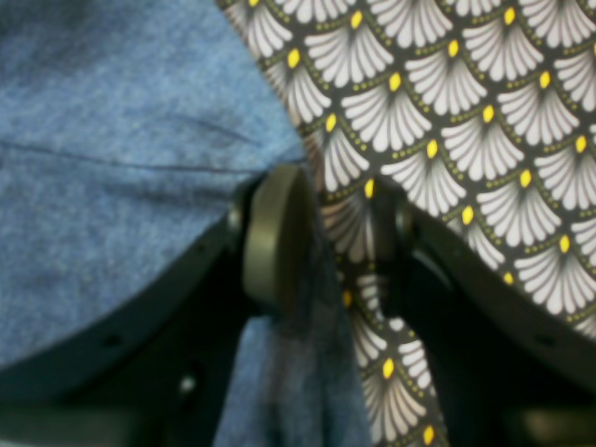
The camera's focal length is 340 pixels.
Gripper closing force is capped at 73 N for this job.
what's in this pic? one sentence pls A close-up of blue denim-like fabric lying on a dark cloth with a white fan pattern and yellow dots, with blurry gripper fingers in front.
For the log: distance between the spot at (x=373, y=78) and the spot at (x=432, y=235) in millimeters? 70 mm.
Straight-line distance, the point near (x=90, y=156) to the spot at (x=327, y=120) in millimeters? 79 mm.
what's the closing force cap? 73 N
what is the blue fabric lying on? a dark cloth with a fan pattern
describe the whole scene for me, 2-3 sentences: A piece of blue, denim-like fabric with a visible seam covers the left side of the view. Beside and beneath it is a dark surface with a repeating white scallop pattern and small yellow dots. Two dark, out-of-focus gripper fingers reach in from the bottom near the fabric's edge.
